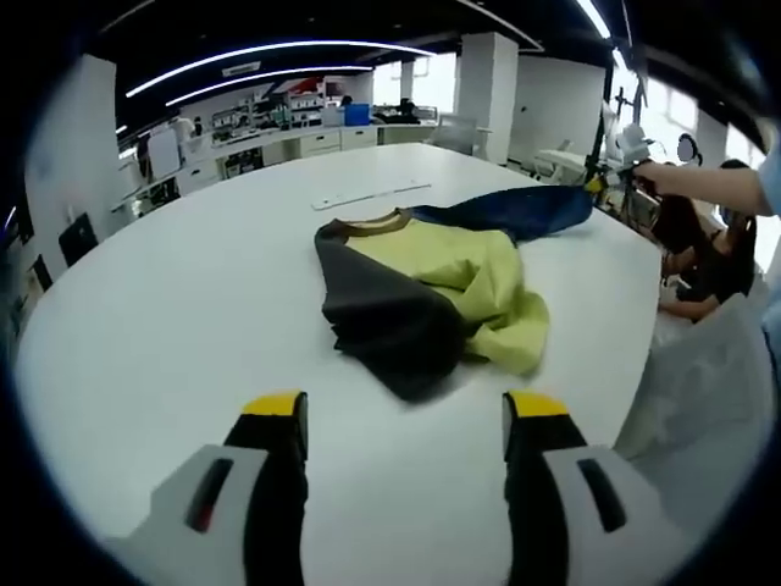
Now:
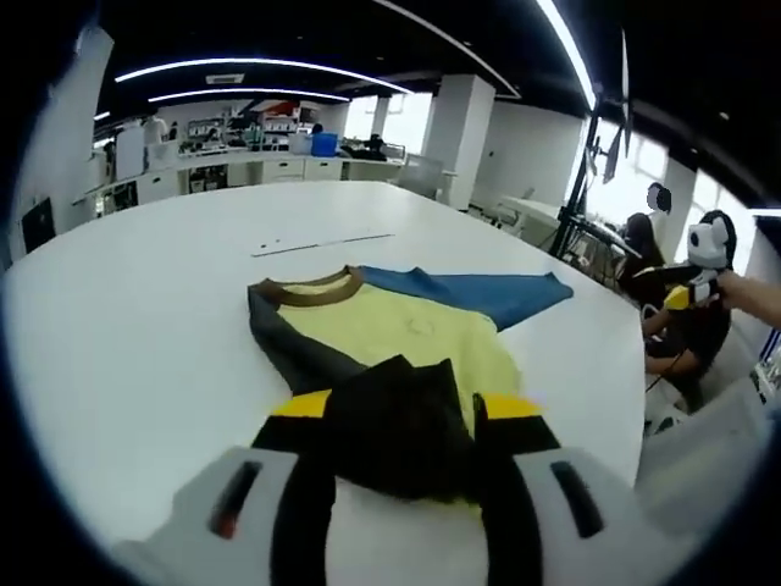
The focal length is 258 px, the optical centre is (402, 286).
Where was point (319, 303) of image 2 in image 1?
[379, 232]
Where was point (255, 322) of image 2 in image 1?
[332, 246]
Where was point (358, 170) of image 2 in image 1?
[393, 134]
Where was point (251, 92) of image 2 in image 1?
[271, 76]
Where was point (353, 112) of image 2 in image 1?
[378, 80]
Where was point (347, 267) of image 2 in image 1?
[397, 209]
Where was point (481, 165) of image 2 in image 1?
[515, 120]
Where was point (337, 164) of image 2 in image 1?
[372, 131]
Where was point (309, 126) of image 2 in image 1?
[337, 99]
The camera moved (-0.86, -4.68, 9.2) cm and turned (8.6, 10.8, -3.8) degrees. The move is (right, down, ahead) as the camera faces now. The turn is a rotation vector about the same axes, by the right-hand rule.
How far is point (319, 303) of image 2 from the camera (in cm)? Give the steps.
In image 1: (379, 232)
Lens distortion: small
With the camera's turn undone = (379, 232) rotated by (-8.6, -10.8, 3.8) degrees = (332, 267)
Shift in y = 267 - 303 = -36 px
Pixels from centre = 267 - 286 = -19 px
Depth = (focal length * move down - pixels from centre * move ahead) / shift = (258 * (-4.68) - (-19) * 9.2) / (-36) = (-1207.44 - (-174.8)) / (-36) = -1032.64 / (-36) = 28.7 cm
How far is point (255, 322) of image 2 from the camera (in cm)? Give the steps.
In image 1: (332, 246)
Lens distortion: too large to triangulate
Depth ~ 21.5 cm
